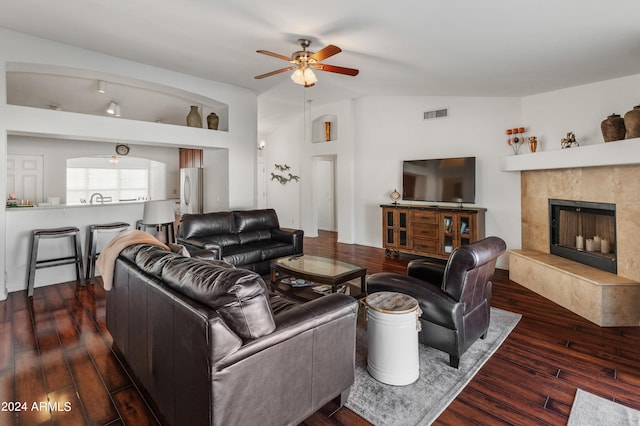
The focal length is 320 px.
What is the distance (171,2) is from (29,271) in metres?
3.56

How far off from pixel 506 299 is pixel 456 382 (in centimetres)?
203

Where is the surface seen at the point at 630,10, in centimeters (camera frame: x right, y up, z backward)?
(214, 140, -222)

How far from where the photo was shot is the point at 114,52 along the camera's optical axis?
4168mm

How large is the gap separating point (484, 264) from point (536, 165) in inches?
105

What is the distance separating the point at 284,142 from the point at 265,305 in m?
7.62

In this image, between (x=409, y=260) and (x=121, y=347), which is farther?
(x=409, y=260)

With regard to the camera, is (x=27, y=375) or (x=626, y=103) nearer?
(x=27, y=375)

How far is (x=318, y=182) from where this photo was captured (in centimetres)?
939

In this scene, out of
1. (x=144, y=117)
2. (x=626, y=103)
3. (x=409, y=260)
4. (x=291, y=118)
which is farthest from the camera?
(x=291, y=118)

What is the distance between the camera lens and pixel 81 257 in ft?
14.1

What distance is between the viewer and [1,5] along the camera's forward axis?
3053 mm

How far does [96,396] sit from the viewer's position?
80.4 inches

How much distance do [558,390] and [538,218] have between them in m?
3.10

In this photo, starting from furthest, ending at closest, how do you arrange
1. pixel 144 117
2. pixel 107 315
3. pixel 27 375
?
1. pixel 144 117
2. pixel 107 315
3. pixel 27 375

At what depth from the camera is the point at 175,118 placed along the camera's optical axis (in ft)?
24.4

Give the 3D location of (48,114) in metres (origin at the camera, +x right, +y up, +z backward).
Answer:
(-3.36, 1.22, -3.98)

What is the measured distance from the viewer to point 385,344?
215 cm

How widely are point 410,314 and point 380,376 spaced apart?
488mm

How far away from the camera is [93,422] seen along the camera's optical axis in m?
1.83

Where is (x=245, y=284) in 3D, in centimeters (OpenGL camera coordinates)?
(-35, -33, -150)

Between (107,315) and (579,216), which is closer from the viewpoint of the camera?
(107,315)

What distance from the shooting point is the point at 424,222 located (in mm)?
5527
